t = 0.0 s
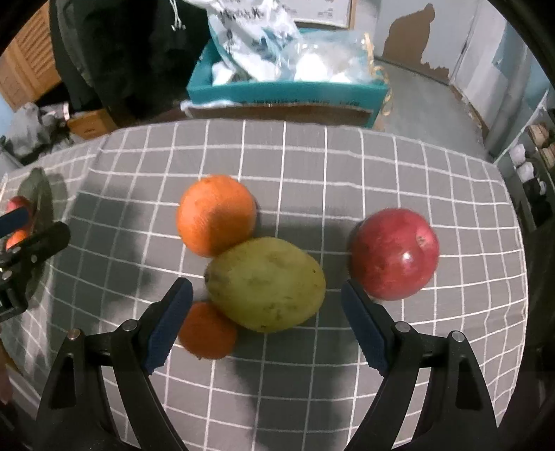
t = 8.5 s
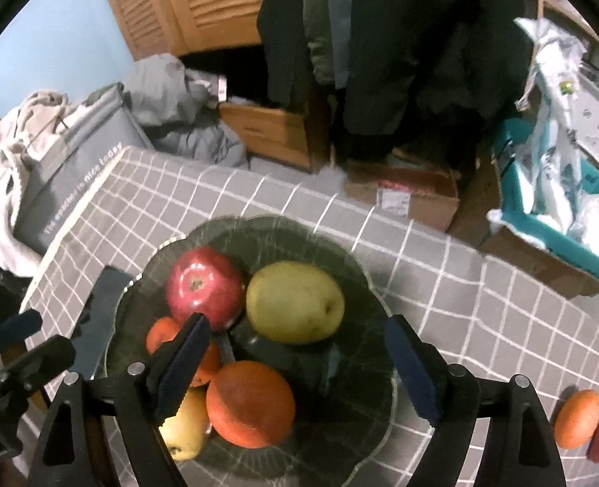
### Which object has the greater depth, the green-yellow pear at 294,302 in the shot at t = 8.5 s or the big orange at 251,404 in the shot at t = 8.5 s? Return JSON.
{"answer": "green-yellow pear"}

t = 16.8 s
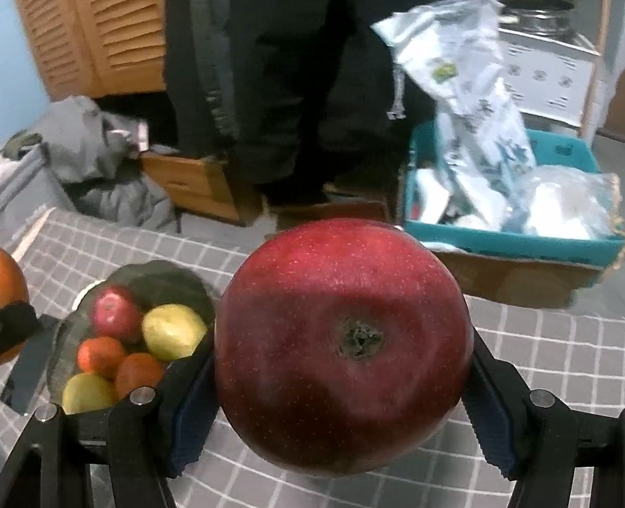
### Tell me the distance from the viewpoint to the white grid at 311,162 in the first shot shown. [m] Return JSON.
{"answer_m": 0.202}

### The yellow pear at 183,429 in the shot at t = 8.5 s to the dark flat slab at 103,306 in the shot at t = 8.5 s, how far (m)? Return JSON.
{"answer_m": 0.204}

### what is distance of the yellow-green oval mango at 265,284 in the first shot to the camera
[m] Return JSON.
{"answer_m": 0.118}

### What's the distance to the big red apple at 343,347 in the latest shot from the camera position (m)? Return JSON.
{"answer_m": 0.067}

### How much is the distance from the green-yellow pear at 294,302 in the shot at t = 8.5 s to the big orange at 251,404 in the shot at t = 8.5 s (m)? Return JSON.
{"answer_m": 0.074}

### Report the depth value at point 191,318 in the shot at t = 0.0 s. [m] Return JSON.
{"answer_m": 0.130}

